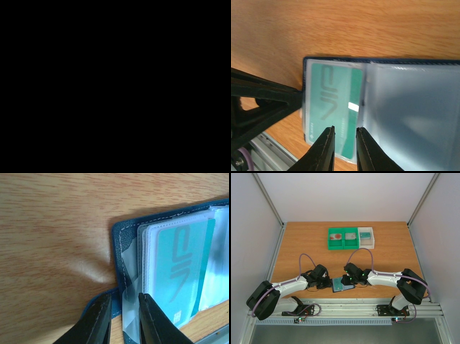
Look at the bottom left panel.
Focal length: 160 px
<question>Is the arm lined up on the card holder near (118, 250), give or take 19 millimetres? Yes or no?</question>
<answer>No</answer>
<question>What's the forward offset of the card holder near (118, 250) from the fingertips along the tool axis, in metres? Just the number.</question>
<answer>0.008</answer>
